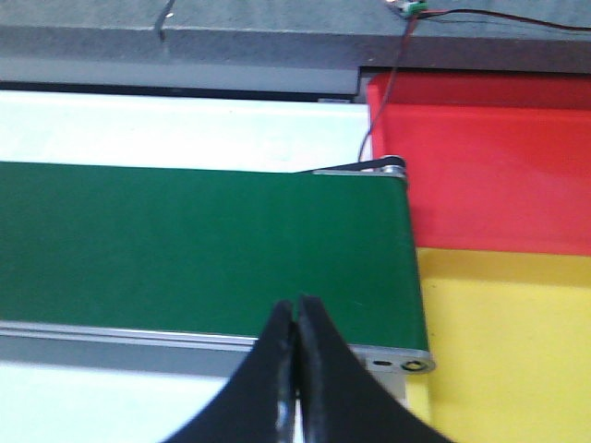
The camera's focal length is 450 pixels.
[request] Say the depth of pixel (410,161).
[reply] Roughly 49.1cm
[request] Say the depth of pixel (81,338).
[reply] Roughly 30.1cm
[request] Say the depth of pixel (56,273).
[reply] Roughly 32.1cm
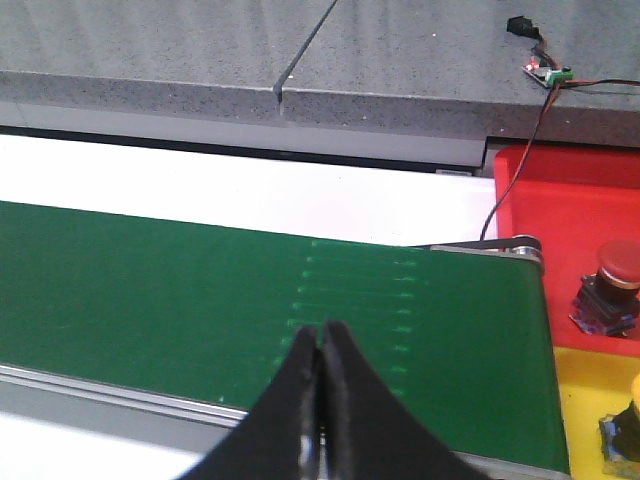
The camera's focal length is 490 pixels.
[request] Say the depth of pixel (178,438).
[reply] Roughly 34.6cm
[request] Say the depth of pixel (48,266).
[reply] Roughly 38.0cm
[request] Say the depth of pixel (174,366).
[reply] Roughly 30.6cm
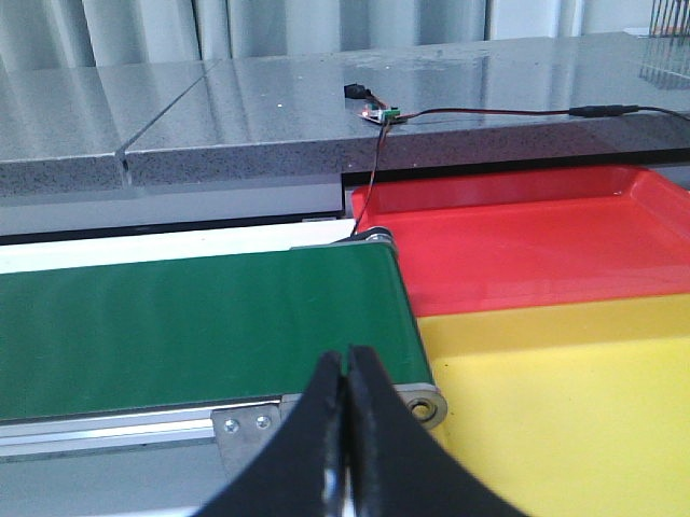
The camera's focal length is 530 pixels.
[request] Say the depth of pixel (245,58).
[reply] Roughly 108.2cm
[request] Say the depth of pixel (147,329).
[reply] Roughly 31.5cm
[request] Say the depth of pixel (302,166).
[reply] Roughly 55.8cm
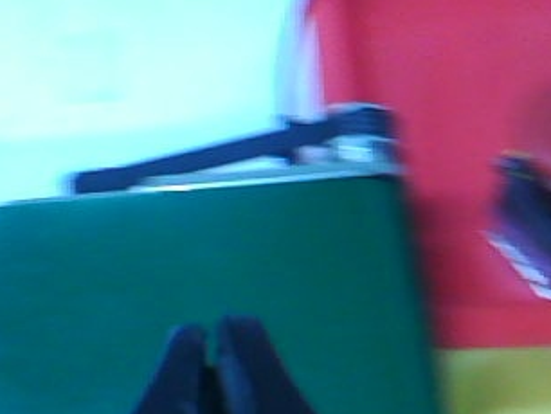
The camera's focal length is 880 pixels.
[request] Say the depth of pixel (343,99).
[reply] Roughly 33.4cm
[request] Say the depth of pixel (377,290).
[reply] Roughly 25.4cm
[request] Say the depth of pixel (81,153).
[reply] Roughly 36.8cm
